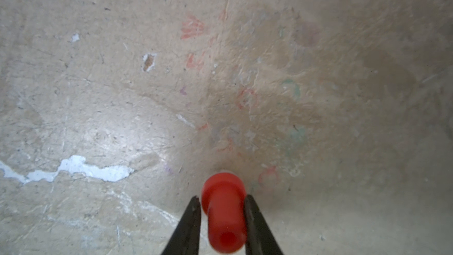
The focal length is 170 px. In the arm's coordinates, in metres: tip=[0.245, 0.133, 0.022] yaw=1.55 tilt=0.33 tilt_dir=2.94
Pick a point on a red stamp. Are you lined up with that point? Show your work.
Red stamp: at (223, 209)
Where the gripper would land: (222, 205)
Gap right in the image ≈ 0.000 m
Gap up in the image ≈ 0.007 m (measured in the arm's xy plane; from this camera angle, the point appears below the landing spot)
Image right, in the arm's axes = (cos(yaw), sin(yaw)) = (cos(1.55), sin(1.55)) = (0.021, 1.000)
Image up, in the arm's axes = (-sin(yaw), cos(yaw)) = (-1.000, 0.021)
Move = gap right · image right + gap up · image up = 0.000 · (0.021, 1.000) + 0.007 · (-1.000, 0.021) = (-0.007, 0.000) m
Goal = tip + move = (0.245, 0.133) + (-0.007, 0.000) = (0.238, 0.133) m
Length of the move = √((-0.007)² + 0.000²) = 0.007 m
Lined up (within 0.02 m)? 0.007 < 0.02, so yes
